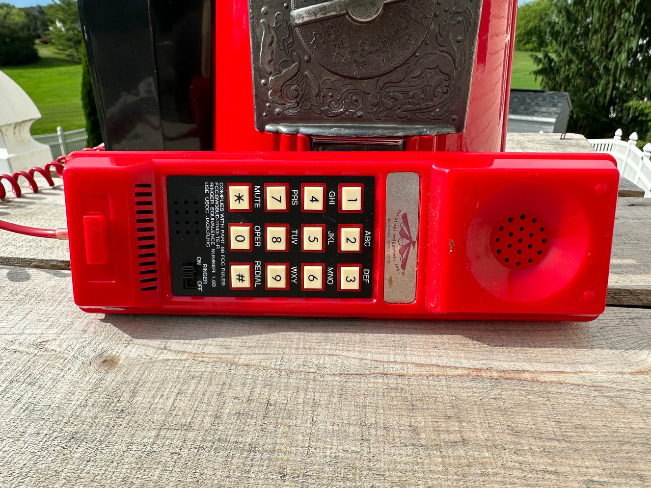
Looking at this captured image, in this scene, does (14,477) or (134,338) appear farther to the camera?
(134,338)

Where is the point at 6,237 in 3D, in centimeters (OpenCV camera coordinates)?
(-44, -1, 71)

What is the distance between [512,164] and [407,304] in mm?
161

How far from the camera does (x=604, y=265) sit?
0.47m

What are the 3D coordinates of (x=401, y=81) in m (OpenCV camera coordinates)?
(0.07, -0.16, 0.50)

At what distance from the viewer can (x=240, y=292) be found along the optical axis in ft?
1.68

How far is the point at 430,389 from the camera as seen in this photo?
41 centimetres

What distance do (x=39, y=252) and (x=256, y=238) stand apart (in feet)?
1.09

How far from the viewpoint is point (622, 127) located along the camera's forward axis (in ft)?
43.0

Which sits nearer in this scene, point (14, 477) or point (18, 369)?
point (14, 477)

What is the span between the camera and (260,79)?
0.51 metres

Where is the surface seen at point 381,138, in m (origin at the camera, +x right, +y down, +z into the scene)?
(0.06, -0.11, 0.52)

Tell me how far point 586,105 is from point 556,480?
15159 millimetres

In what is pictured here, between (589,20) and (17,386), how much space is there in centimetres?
1576

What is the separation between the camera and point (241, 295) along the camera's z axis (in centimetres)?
51

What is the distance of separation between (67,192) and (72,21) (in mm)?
25385

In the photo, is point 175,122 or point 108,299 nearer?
point 108,299

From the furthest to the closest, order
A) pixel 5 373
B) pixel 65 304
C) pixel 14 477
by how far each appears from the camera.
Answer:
pixel 65 304 > pixel 5 373 > pixel 14 477

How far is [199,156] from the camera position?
0.50m

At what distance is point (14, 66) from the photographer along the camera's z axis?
20.6 meters

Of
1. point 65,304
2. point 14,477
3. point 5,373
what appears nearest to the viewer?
point 14,477

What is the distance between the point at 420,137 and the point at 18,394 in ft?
1.41

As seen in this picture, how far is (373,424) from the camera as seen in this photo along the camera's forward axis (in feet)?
1.23
